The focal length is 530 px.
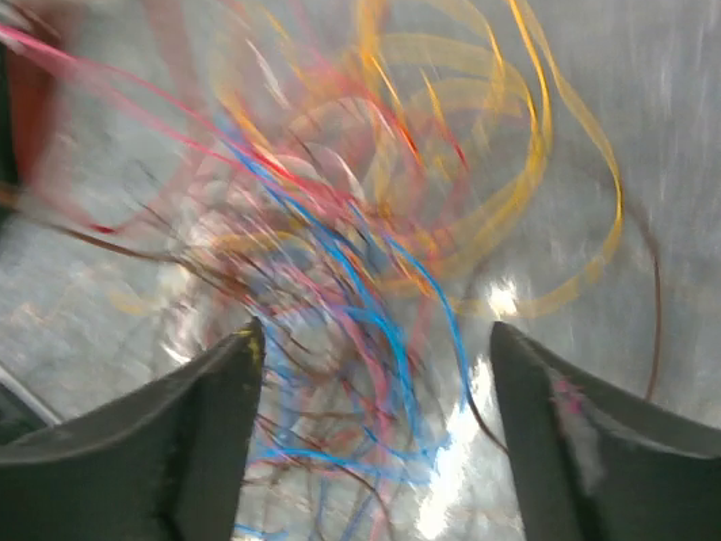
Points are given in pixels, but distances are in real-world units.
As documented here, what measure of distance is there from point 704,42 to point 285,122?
241 millimetres

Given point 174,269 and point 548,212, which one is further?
point 174,269

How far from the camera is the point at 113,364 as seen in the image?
429 mm

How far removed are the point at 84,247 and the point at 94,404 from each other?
0.135 m

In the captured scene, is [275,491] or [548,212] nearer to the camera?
[548,212]

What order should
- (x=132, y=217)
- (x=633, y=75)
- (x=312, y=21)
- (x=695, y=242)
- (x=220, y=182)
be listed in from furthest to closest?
(x=132, y=217) → (x=220, y=182) → (x=312, y=21) → (x=633, y=75) → (x=695, y=242)

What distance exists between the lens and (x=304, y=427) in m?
0.316

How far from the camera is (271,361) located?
33.4 centimetres

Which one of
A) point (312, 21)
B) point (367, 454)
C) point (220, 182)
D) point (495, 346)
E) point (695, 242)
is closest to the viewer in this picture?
point (495, 346)

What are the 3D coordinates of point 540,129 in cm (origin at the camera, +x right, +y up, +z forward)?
(9.0, 7.1, 26.1)

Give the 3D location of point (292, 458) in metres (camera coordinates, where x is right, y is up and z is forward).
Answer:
(-0.041, -0.113, 0.320)

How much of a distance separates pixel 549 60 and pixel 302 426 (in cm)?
24.4

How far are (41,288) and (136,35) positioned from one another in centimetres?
24.6

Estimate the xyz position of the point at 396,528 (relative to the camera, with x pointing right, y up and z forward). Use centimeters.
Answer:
(1.9, -13.6, 27.9)

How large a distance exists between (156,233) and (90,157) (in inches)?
5.09

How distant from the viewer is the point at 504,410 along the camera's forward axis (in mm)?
129

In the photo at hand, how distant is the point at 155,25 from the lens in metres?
0.452

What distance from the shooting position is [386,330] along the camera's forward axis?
293 mm

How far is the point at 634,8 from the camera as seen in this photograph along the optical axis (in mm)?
242

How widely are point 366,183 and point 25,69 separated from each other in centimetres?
40.8

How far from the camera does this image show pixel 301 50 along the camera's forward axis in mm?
356

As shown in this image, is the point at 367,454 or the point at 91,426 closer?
the point at 91,426

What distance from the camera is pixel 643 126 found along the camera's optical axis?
0.235 m
